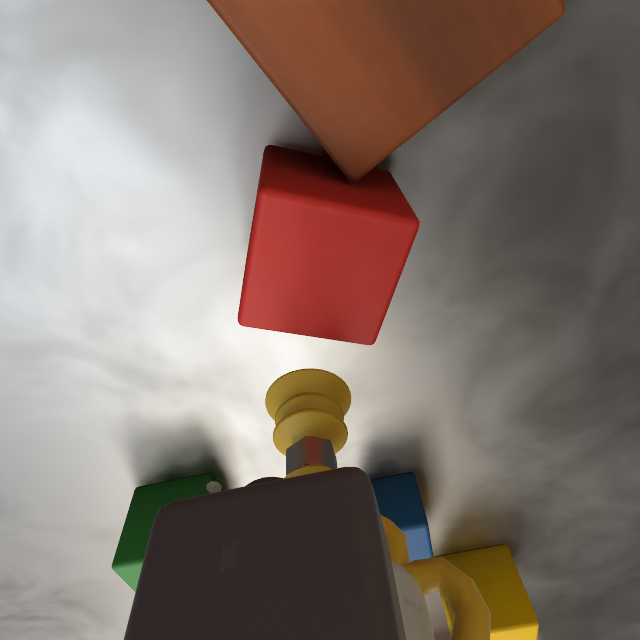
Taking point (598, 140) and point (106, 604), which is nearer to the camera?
point (598, 140)

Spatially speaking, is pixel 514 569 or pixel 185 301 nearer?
pixel 185 301

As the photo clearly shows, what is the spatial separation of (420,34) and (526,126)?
0.055 meters

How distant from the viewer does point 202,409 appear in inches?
7.80

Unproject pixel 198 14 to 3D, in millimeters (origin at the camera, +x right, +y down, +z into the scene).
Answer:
(-31, -78, 117)

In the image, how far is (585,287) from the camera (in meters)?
0.174

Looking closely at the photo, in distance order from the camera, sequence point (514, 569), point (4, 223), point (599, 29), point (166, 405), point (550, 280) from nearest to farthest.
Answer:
point (599, 29), point (4, 223), point (550, 280), point (166, 405), point (514, 569)

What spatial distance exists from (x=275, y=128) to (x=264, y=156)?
1.3 centimetres

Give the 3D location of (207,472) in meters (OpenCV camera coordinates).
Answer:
(-0.054, 0.074, 0.223)

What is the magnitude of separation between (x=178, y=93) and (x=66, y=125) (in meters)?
0.034

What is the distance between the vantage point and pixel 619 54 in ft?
0.423

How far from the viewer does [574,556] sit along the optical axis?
29.3 centimetres

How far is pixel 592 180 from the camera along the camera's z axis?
0.491ft

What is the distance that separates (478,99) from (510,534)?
246 millimetres

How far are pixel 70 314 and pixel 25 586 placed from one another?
0.210 metres

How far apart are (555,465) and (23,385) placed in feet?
0.822

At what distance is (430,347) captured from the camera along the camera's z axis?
0.186m

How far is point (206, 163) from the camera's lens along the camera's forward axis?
13.9 centimetres

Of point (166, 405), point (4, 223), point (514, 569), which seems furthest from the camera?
point (514, 569)

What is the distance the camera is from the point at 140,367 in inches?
7.19

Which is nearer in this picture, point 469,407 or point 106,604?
point 469,407

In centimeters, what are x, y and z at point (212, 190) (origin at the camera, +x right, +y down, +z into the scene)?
(-3.4, -4.0, 14.4)

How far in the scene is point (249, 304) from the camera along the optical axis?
0.398ft
